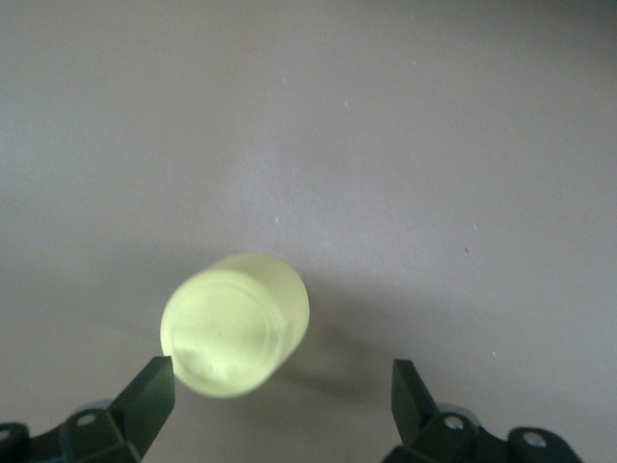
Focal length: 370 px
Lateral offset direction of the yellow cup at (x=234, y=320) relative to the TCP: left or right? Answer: left
